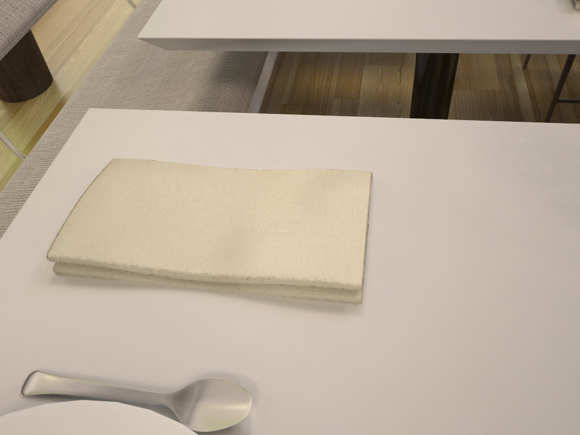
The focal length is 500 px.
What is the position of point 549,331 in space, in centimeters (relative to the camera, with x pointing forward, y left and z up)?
(37, -19, -10)

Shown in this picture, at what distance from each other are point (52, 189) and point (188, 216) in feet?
0.55

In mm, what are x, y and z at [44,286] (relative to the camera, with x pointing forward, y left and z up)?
(443, 217, -79)

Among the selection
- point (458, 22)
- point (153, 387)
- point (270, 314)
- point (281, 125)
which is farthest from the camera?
point (458, 22)

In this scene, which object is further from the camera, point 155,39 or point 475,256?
point 155,39

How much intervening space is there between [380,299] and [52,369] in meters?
0.26

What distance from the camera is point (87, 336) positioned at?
1.33 feet

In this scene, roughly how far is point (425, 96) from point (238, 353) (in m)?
1.02

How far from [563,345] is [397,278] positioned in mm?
127

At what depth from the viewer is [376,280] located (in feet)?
1.36

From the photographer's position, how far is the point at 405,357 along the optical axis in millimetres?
369

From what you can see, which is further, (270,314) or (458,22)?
(458,22)

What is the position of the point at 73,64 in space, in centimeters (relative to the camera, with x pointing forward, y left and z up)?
(214, 92, 56)

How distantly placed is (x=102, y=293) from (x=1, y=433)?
0.13m

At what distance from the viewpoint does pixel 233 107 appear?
1.02 m

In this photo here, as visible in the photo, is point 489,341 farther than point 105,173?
No

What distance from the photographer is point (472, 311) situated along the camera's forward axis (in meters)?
0.39

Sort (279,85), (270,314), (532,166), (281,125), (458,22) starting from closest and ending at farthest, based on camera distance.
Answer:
(270,314), (532,166), (281,125), (458,22), (279,85)

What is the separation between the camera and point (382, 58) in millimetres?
1961

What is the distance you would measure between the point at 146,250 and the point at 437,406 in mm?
261

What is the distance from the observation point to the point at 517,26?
2.13 feet

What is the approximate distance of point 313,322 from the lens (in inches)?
15.6

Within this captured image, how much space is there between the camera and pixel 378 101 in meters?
1.78
